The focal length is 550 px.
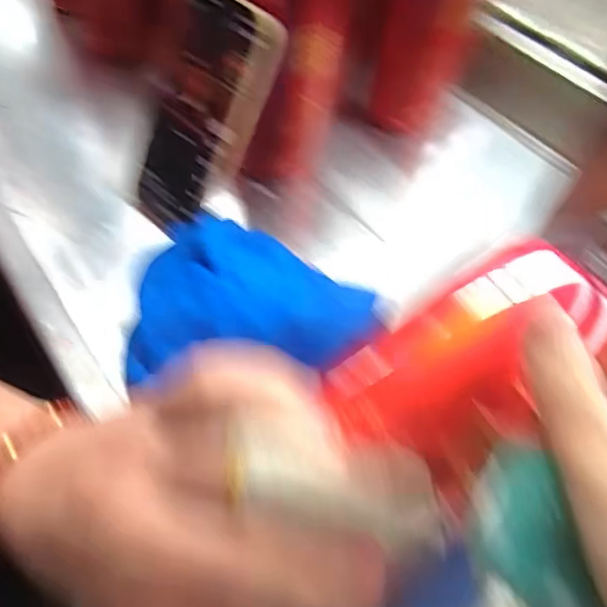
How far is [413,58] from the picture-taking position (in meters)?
0.447

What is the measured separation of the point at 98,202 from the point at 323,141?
175 millimetres

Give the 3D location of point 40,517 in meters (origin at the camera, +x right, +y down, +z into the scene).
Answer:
(-0.097, 0.079, 0.202)

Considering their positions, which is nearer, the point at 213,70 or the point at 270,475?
the point at 270,475

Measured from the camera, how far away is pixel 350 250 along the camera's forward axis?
0.455m

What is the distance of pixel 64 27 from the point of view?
1.723 ft

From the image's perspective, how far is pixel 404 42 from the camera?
1.473 feet

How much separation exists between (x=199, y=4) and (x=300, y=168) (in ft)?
0.455

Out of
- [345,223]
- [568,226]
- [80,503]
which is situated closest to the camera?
[80,503]

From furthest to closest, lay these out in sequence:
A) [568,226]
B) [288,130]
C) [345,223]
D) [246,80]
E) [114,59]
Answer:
1. [114,59]
2. [345,223]
3. [288,130]
4. [246,80]
5. [568,226]

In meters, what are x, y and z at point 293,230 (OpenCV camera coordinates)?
(-0.009, -0.060, 0.455)

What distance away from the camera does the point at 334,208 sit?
446 millimetres

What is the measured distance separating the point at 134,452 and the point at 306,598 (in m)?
0.073

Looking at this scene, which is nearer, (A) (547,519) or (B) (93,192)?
(A) (547,519)

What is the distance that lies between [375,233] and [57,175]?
0.256 metres

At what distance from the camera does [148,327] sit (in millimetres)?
333

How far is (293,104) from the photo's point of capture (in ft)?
1.281

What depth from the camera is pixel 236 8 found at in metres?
0.321

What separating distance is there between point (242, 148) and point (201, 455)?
225 mm

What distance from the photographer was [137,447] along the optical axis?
0.190 meters

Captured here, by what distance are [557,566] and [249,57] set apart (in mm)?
293

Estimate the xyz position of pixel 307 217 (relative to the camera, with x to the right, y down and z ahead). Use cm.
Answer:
(0.3, -7.0, 45.0)

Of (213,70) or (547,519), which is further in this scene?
(213,70)
